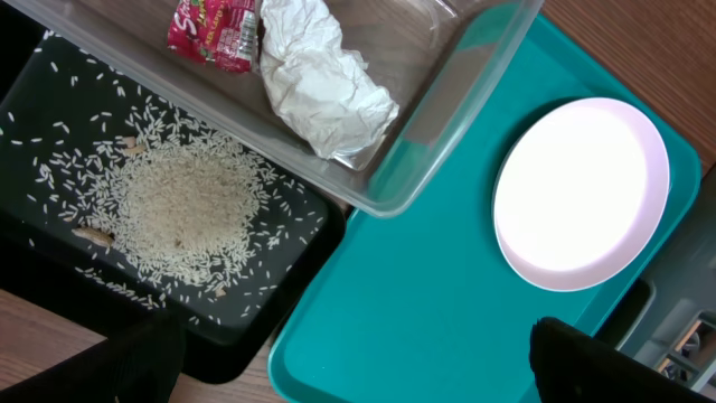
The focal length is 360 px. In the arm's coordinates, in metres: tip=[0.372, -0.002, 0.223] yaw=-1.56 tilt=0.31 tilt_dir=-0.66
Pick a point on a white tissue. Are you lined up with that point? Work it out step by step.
White tissue: pixel (333, 106)
Going straight down, the gripper lands at: (308, 186)
Gap right in the image: about 0.017 m
Gap up in the image: about 0.064 m
Image right, in the arm's axes = (cos(yaw), sin(yaw)) = (cos(-1.56), sin(-1.56)) = (0.011, -1.000)
Image up, in the arm's axes = (-sin(yaw), cos(yaw)) = (1.000, 0.011)
Move = gap right * image right + gap up * image up = 0.017 * (0.011, -1.000) + 0.064 * (1.000, 0.011) = (0.064, -0.016) m
Target = tip + move = (0.372, -0.002) + (0.064, -0.016) = (0.436, -0.018) m
Distance to move = sqrt(0.064^2 + (-0.016)^2) = 0.066 m
Lined up (within 0.02 m)? 0.066 >= 0.02, so no
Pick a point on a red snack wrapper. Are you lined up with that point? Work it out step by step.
Red snack wrapper: pixel (213, 29)
Going straight down, the gripper lands at: (308, 186)
Gap right in the image: about -0.066 m
Gap up in the image: about 0.118 m
Image right, in the arm's axes = (cos(yaw), sin(yaw)) = (cos(-1.56), sin(-1.56)) = (0.011, -1.000)
Image up, in the arm's axes = (-sin(yaw), cos(yaw)) = (1.000, 0.011)
Move = gap right * image right + gap up * image up = -0.066 * (0.011, -1.000) + 0.118 * (1.000, 0.011) = (0.117, 0.067) m
Target = tip + move = (0.372, -0.002) + (0.117, 0.067) = (0.489, 0.065) m
Distance to move = sqrt(0.117^2 + 0.067^2) = 0.135 m
Lined up (within 0.02 m)? 0.135 >= 0.02, so no
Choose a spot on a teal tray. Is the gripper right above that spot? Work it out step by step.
Teal tray: pixel (416, 315)
Going straight down, the gripper lands at: (308, 186)
Gap right in the image: about 0.105 m
Gap up in the image: about -0.133 m
Image right, in the arm's axes = (cos(yaw), sin(yaw)) = (cos(-1.56), sin(-1.56)) = (0.011, -1.000)
Image up, in the arm's axes = (-sin(yaw), cos(yaw)) = (1.000, 0.011)
Move = gap right * image right + gap up * image up = 0.105 * (0.011, -1.000) + (-0.133) * (1.000, 0.011) = (-0.132, -0.106) m
Target = tip + move = (0.372, -0.002) + (-0.132, -0.106) = (0.240, -0.108) m
Distance to move = sqrt((-0.132)^2 + (-0.106)^2) = 0.169 m
Lined up (within 0.02 m)? 0.169 >= 0.02, so no
